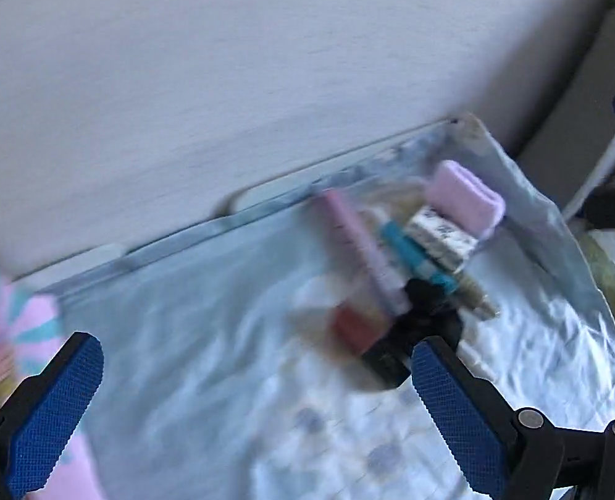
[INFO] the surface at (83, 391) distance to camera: 3.4 in
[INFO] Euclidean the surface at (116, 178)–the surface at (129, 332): 5.3 in
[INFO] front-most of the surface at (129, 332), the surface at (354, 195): the surface at (129, 332)
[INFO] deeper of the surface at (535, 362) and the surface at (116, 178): the surface at (535, 362)
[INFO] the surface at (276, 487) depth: 10.0 in
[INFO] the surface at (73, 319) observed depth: 11.2 in
